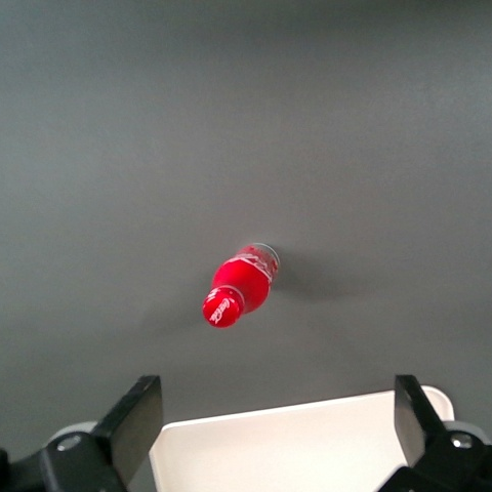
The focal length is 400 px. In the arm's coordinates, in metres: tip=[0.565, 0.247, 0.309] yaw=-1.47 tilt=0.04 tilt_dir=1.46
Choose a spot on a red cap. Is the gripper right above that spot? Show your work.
Red cap: pixel (224, 301)
Spot straight below the gripper: (302, 259)
Offset right in the image ≈ -0.053 m
Offset up in the image ≈ -0.005 m
Image right, in the arm's axes = (cos(yaw), sin(yaw)) = (cos(-1.47), sin(-1.47)) = (0.101, -0.995)
Image up, in the arm's axes = (-sin(yaw), cos(yaw)) = (0.995, 0.101)
Move = offset right × image right + offset up × image up = -0.053 × (0.101, -0.995) + (-0.005) × (0.995, 0.101) = (-0.010, 0.052) m
Goal = tip + move = (0.565, 0.247) + (-0.010, 0.052) = (0.555, 0.299) m
Length of the move = √((-0.010)² + 0.052²) = 0.053 m
Lined up (within 0.02 m)? 0.053 ≥ 0.02, so no
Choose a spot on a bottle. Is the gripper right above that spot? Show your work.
Bottle: pixel (243, 279)
Spot straight below the gripper: (302, 259)
Offset right in the image ≈ -0.046 m
Offset up in the image ≈ 0.005 m (as if seen from straight overhead; perspective puts the point's pixel below the landing spot)
Image right, in the arm's axes = (cos(yaw), sin(yaw)) = (cos(-1.47), sin(-1.47)) = (0.101, -0.995)
Image up, in the arm's axes = (-sin(yaw), cos(yaw)) = (0.995, 0.101)
Move = offset right × image right + offset up × image up = -0.046 × (0.101, -0.995) + 0.005 × (0.995, 0.101) = (0.000, 0.046) m
Goal = tip + move = (0.565, 0.247) + (0.000, 0.046) = (0.565, 0.293) m
Length of the move = √(0.000² + 0.046²) = 0.046 m
Lined up (within 0.02 m)? 0.046 ≥ 0.02, so no
